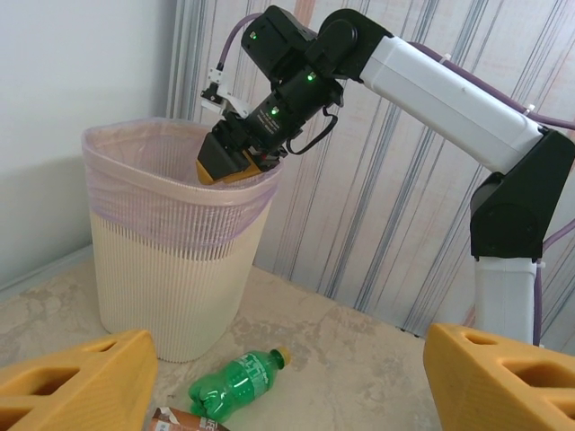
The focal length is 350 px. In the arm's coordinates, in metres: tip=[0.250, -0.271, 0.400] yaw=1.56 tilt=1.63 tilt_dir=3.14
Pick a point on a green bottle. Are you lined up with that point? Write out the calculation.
Green bottle: at (220, 392)
Going straight down, the gripper lands: below the picture
Error right in the picture ≈ -0.016 m
Error up in the picture ≈ 0.247 m
Picture right, in the arm's axes = (cos(yaw), sin(yaw)) = (cos(1.56), sin(1.56)) = (0.011, 1.000)
Picture up, in the arm's axes = (-sin(yaw), cos(yaw)) = (-1.000, 0.011)
Move = error right × picture right + error up × picture up = -0.016 × (0.011, 1.000) + 0.247 × (-1.000, 0.011) = (-0.247, -0.013) m
Target = tip + move = (0.250, -0.271) + (-0.247, -0.013) = (0.003, -0.284) m
Distance to move = √((-0.247)² + (-0.013)²) = 0.247 m
Lined up (within 0.02 m)? 0.247 ≥ 0.02, so no
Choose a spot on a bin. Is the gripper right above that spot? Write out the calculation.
Bin: at (176, 240)
Going straight down, the gripper lands: below the picture
Error right in the picture ≈ -0.105 m
Error up in the picture ≈ 0.314 m
Picture right, in the arm's axes = (cos(yaw), sin(yaw)) = (cos(1.56), sin(1.56)) = (0.011, 1.000)
Picture up, in the arm's axes = (-sin(yaw), cos(yaw)) = (-1.000, 0.011)
Move = error right × picture right + error up × picture up = -0.105 × (0.011, 1.000) + 0.314 × (-1.000, 0.011) = (-0.315, -0.102) m
Target = tip + move = (0.250, -0.271) + (-0.315, -0.102) = (-0.065, -0.373) m
Distance to move = √((-0.315)² + (-0.102)²) = 0.331 m
Lined up (within 0.02 m)? 0.331 ≥ 0.02, so no
